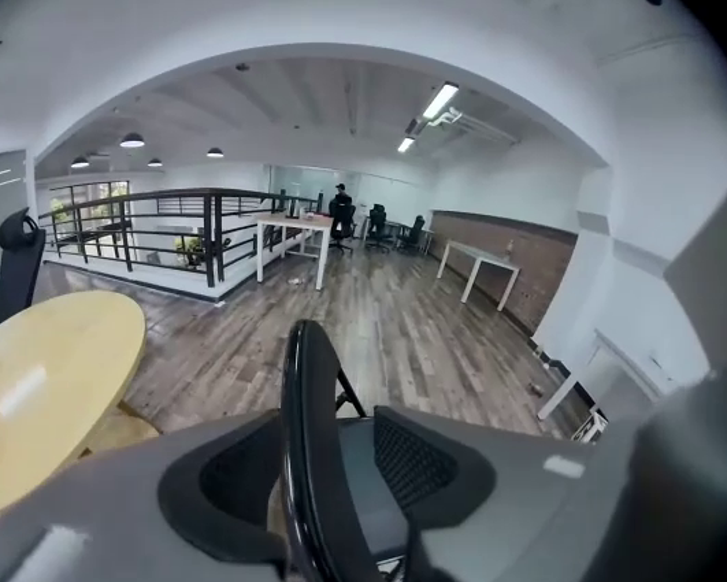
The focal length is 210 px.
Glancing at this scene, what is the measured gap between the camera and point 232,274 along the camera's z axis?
1973mm

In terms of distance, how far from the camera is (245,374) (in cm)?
100.6

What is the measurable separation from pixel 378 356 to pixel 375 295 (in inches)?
46.55

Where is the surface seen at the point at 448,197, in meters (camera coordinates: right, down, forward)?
(2.339, -2.528, 5.375)

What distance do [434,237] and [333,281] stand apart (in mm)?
4475

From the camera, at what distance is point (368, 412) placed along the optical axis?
1003 mm

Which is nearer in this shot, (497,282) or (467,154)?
(497,282)

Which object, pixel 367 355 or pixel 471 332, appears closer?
pixel 367 355

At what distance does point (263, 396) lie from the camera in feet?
3.001

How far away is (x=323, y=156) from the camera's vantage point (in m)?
5.454

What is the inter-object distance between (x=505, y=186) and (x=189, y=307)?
16.228ft

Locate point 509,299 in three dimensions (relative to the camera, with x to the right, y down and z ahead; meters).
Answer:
(2.286, 0.089, 2.971)

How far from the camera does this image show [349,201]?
3.836 metres

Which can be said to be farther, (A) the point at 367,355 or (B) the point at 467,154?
(B) the point at 467,154

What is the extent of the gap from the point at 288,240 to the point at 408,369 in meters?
3.460

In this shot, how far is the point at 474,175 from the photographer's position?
4296 mm

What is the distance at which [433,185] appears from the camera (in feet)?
19.729
